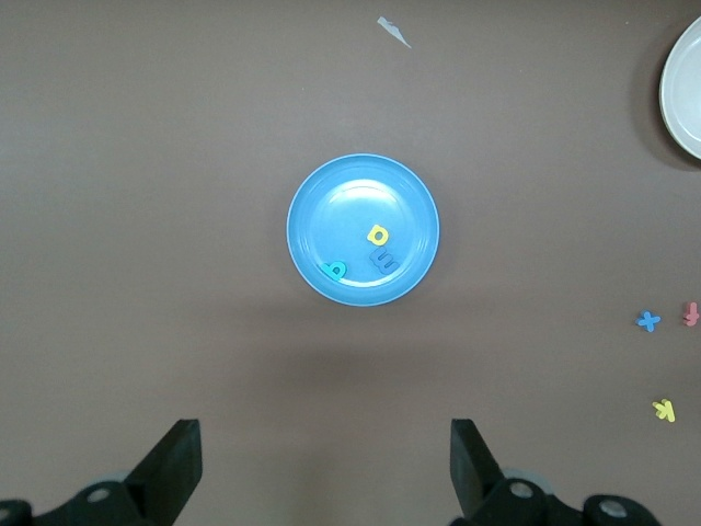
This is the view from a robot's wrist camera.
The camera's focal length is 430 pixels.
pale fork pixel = Not in this picture
the blue plate_width (inches) = 8
